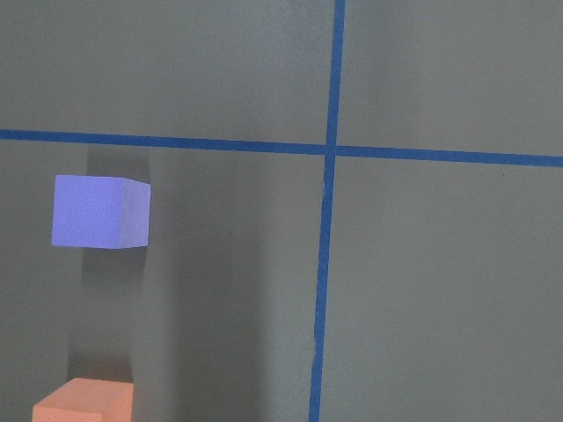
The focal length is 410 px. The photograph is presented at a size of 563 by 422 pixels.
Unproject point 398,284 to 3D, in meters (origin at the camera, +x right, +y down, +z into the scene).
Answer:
(0.111, 0.072, 0.389)

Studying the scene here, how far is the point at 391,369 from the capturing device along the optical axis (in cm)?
38.8

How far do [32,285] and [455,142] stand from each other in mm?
441

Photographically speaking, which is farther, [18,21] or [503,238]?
[18,21]

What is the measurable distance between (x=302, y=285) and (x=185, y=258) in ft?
0.387

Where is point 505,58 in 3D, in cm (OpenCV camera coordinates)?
(21.4, -14.5, 38.7)

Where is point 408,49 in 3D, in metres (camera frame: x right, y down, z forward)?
(0.123, -0.155, 0.393)

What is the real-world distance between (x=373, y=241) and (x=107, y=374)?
0.293m

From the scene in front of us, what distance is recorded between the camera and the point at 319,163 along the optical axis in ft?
1.297

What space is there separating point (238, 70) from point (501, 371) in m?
0.384

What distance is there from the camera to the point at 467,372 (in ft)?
1.259

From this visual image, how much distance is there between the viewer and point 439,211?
38.8 cm

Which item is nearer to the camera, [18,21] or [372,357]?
[372,357]

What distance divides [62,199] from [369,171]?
0.910 feet

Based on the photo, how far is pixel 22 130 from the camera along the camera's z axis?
41.2cm

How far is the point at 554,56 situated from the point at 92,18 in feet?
1.493

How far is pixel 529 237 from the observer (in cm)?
38.3

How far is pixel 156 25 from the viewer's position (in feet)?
1.335

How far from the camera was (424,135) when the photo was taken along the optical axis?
1.280 ft

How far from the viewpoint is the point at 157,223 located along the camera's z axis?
402 mm
